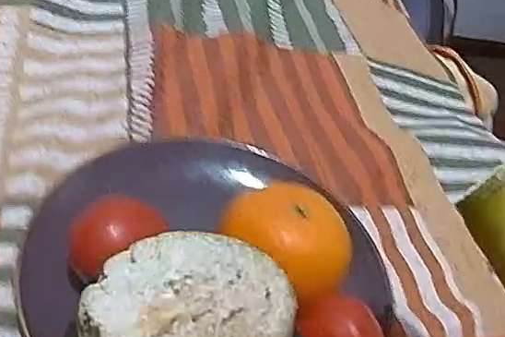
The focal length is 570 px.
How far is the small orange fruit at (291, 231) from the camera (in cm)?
27.6
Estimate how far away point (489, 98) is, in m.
0.558
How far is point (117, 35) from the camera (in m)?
0.428
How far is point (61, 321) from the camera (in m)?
0.252
